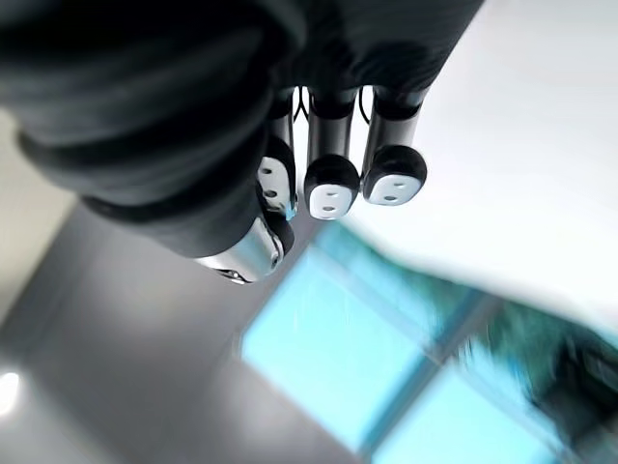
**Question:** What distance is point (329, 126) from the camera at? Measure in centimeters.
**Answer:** The depth is 13 cm.

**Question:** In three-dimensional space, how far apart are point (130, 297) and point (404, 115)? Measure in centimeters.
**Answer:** Straight line: 210 cm.

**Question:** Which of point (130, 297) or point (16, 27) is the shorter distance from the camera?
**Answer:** Point (16, 27) is the nearer one.

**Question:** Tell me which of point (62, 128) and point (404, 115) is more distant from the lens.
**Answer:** It's point (404, 115).

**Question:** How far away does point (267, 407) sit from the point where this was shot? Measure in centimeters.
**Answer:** 179 cm, roughly.

